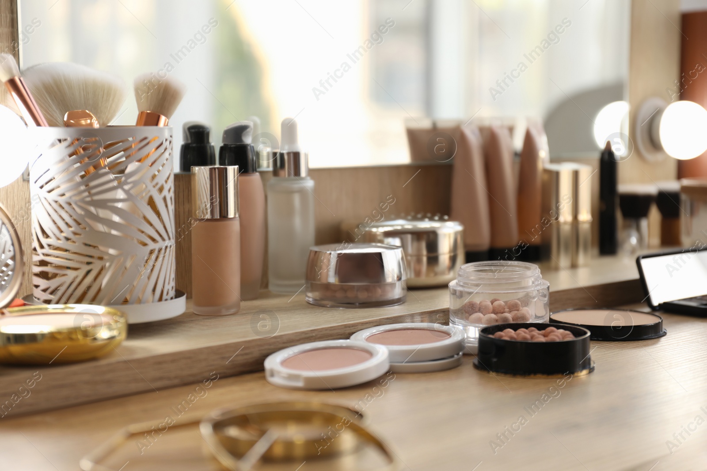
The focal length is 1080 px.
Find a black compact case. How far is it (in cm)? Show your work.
Pixel: (533, 352)
Edges: (479, 352), (588, 353)
Span in pixels = sqrt((588 - 479)^2 + (353 - 352)^2) = 109 px
Physical span: about 6.6 cm
Depth = focal length * physical span / span in pixels = 1080 * 6.6 / 109 = 65.4 cm
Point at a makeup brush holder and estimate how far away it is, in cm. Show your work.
Pixel: (103, 216)
Edges: (100, 128), (106, 304)
Span in pixels = sqrt((106 - 100)^2 + (304 - 128)^2) = 176 px
Physical span: about 10.8 cm
Depth = focal length * physical span / span in pixels = 1080 * 10.8 / 176 = 66.3 cm
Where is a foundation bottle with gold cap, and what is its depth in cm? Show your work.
Pixel: (215, 241)
Edges: (214, 167), (217, 315)
Span in pixels = sqrt((217 - 214)^2 + (315 - 167)^2) = 148 px
Physical span: about 9.8 cm
Depth = focal length * physical span / span in pixels = 1080 * 9.8 / 148 = 71.5 cm
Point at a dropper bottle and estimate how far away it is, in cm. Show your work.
Pixel: (290, 214)
Edges: (287, 293), (291, 118)
Span in pixels = sqrt((291 - 287)^2 + (293 - 118)^2) = 175 px
Physical span: about 13.1 cm
Depth = focal length * physical span / span in pixels = 1080 * 13.1 / 175 = 80.8 cm
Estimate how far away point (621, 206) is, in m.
1.041
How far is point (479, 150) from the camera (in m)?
0.913
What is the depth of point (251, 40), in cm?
80.3
